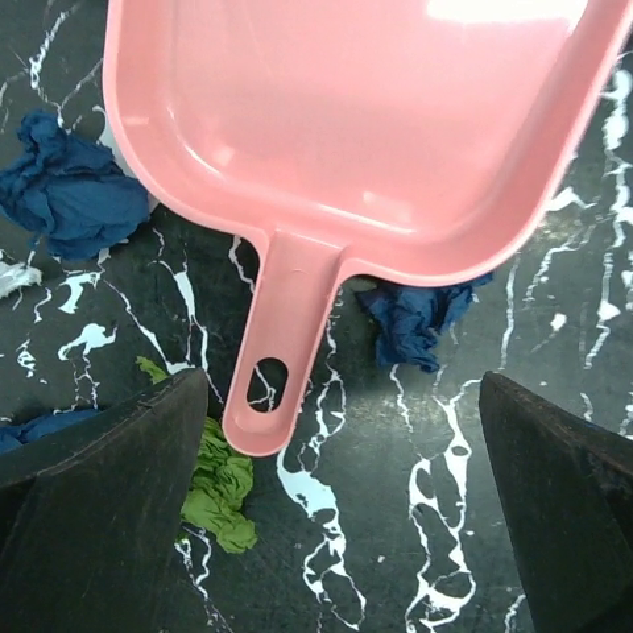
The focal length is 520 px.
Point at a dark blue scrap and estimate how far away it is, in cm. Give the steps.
Pixel: (66, 191)
Opposite edges: (22, 226), (81, 140)
Span in the image = sqrt((81 - 22)^2 + (226 - 140)^2) = 104 px
True span: about 3.5 cm
Distance from the camera = focal length * true span / span in the image = 520 * 3.5 / 104 = 17.5 cm
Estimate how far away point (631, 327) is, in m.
0.21
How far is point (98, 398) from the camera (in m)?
0.20
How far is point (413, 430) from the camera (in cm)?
20.9
